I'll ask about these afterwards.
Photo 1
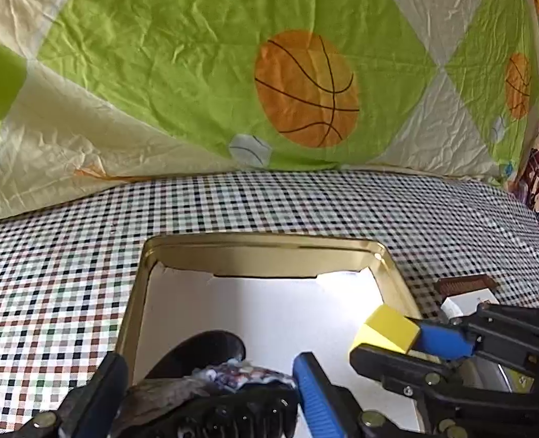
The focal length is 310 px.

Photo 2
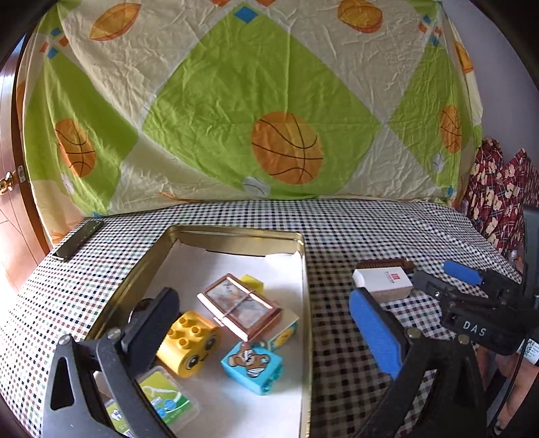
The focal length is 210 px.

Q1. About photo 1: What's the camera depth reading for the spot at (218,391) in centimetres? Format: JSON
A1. {"result_cm": 9.2}

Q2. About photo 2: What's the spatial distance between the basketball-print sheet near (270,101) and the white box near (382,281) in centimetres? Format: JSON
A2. {"result_cm": 36.2}

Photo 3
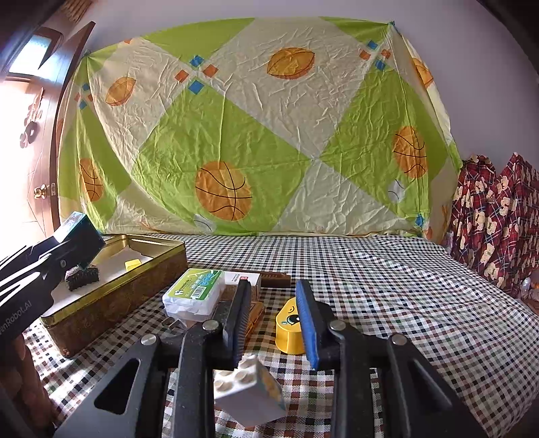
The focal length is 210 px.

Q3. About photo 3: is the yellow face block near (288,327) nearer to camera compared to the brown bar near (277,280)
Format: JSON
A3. {"result": true}

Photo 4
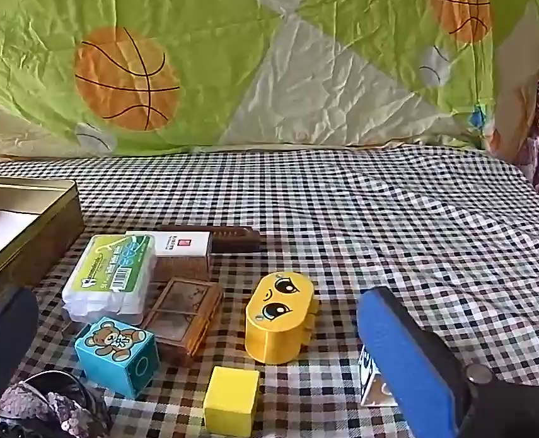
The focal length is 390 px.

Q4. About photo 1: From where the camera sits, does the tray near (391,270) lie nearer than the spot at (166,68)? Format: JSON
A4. {"result": true}

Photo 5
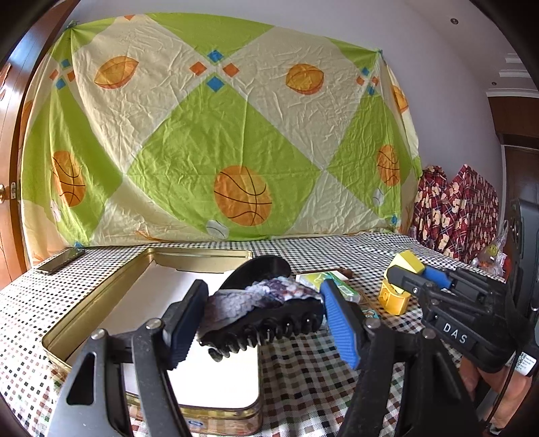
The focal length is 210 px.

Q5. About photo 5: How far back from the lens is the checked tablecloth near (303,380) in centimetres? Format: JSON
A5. {"result_cm": 14.6}

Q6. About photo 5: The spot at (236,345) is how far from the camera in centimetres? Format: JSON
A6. {"result_cm": 9.6}

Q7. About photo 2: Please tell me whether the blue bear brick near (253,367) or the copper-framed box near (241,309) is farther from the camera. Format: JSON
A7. {"result": "copper-framed box"}

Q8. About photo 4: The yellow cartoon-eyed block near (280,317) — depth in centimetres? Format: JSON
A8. {"result_cm": 23.4}

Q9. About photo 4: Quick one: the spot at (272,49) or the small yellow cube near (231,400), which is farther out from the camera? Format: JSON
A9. {"result": "spot at (272,49)"}

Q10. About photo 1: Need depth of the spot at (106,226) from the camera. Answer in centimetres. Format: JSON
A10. {"result_cm": 31.1}

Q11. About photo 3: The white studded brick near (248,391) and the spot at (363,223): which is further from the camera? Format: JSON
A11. {"result": "spot at (363,223)"}

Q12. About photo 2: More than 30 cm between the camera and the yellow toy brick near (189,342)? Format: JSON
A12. {"result": false}

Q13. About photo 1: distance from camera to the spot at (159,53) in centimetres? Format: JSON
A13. {"result_cm": 28.1}

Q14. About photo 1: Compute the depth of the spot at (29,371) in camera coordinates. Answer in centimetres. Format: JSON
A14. {"result_cm": 15.6}

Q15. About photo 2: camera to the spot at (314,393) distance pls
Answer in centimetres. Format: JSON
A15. {"result_cm": 13.6}

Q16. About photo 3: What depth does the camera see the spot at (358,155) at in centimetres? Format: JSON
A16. {"result_cm": 49.3}

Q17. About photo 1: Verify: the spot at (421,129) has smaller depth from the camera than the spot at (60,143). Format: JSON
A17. {"result": false}

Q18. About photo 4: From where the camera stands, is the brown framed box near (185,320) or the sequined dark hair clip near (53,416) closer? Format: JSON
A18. {"result": "sequined dark hair clip"}

